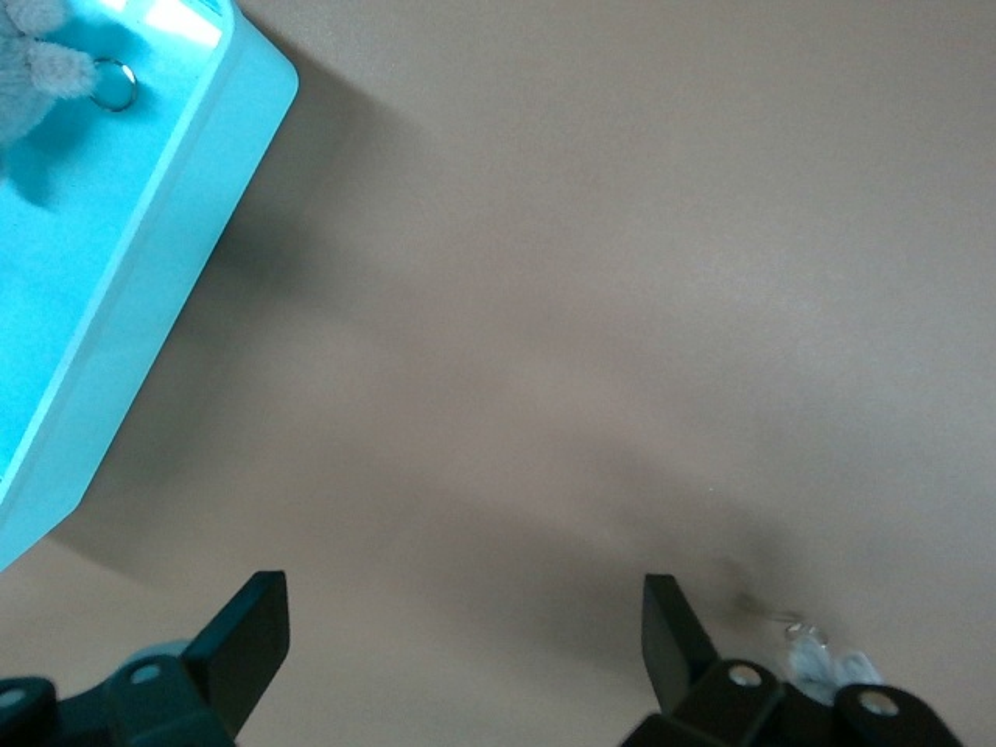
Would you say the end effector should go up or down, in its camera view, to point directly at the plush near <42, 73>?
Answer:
Up, in its own frame.
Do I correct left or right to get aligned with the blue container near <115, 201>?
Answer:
Left, I think.
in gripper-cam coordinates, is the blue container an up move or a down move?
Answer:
Shift up.
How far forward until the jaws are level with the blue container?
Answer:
16.5 centimetres more.
